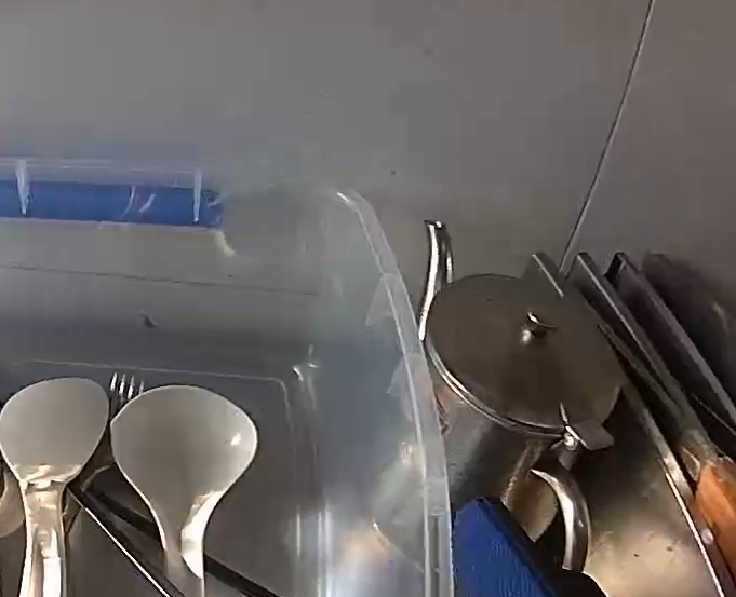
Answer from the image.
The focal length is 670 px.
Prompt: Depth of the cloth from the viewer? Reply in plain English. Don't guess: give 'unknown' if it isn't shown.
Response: unknown

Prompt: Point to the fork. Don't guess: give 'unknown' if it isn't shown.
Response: (125, 391)

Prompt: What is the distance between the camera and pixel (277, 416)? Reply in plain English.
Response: It's about 43.1 cm away.

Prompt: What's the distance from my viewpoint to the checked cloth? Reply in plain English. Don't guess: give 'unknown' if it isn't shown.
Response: unknown

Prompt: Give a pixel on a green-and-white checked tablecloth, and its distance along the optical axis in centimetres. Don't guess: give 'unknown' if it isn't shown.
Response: unknown

